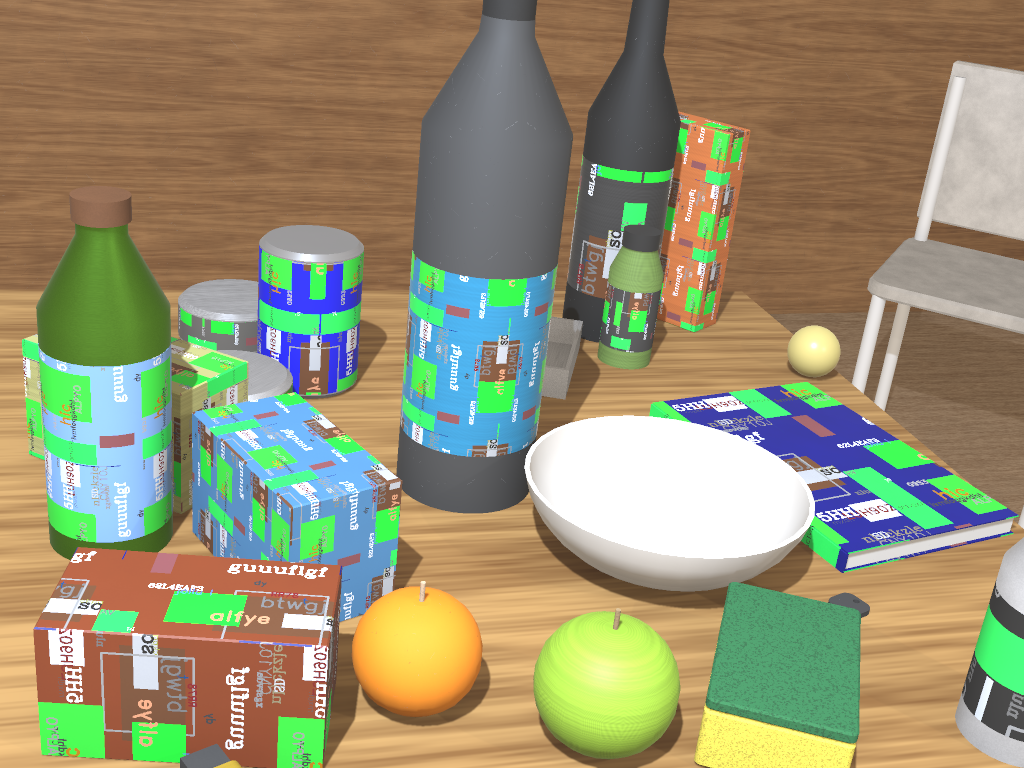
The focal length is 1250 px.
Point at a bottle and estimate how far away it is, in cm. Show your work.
Position in the image: (632, 300)
Endpoints: (621, 368), (643, 225)
Apparent span = √((643 - 621)² + (368 - 225)²) = 145 px
Actual span ≈ 11.7 cm
Distance = focal length · actual span / apparent span = 1250 · 11.7 / 145 = 100.9 cm
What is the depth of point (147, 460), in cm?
67.4
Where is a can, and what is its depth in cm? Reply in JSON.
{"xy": [220, 314], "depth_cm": 94.3}
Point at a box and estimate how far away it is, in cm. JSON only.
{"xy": [295, 494], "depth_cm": 62.3}
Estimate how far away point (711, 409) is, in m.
0.925
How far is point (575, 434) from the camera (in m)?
0.797
